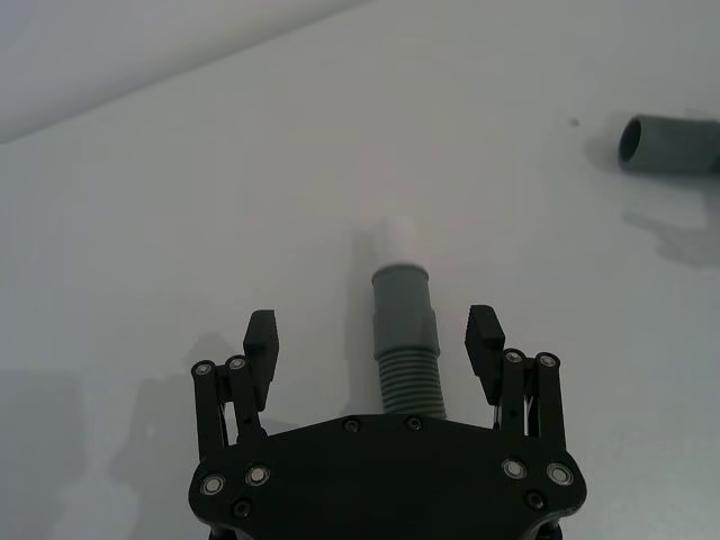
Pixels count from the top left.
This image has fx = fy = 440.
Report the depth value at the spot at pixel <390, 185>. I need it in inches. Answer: 10.4
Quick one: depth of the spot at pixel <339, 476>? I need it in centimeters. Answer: 9.5
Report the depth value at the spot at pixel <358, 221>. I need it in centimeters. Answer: 25.5
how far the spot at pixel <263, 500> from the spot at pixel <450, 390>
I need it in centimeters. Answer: 12.9
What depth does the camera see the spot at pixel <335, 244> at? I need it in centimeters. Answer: 24.7
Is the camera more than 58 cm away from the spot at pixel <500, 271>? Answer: No
